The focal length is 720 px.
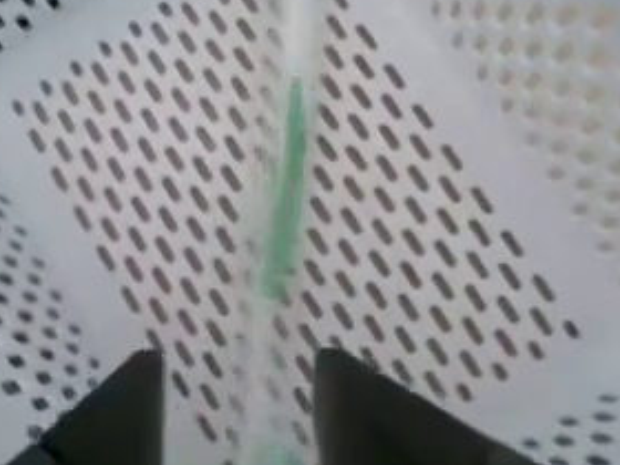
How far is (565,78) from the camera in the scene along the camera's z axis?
0.564ft

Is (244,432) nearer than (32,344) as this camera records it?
No

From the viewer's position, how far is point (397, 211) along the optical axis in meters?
0.210

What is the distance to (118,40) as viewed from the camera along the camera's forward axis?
0.213m

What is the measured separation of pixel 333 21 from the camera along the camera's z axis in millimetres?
216

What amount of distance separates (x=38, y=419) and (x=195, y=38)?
12.3cm

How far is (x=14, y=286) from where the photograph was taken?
0.560 ft

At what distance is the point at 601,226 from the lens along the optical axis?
195mm

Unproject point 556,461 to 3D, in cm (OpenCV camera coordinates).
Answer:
(5.8, 5.5, 18.4)

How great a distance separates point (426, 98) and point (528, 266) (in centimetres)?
5.4

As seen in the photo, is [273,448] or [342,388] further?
[273,448]

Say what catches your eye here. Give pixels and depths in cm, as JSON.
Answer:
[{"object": "green handle", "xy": [284, 176], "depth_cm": 21.0}, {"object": "white basket", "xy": [494, 176], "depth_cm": 21.1}]

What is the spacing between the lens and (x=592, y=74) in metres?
0.163

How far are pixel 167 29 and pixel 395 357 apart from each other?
0.383 ft

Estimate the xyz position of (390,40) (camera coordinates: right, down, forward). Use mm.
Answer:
(22, -55, 215)

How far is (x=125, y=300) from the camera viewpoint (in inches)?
8.06
